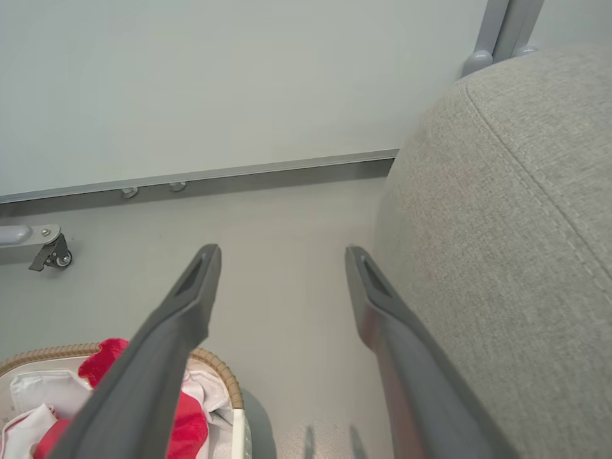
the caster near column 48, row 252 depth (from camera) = 50.9 cm.
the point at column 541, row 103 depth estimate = 18.8 cm.
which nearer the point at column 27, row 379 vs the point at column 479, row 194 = The point at column 479, row 194.
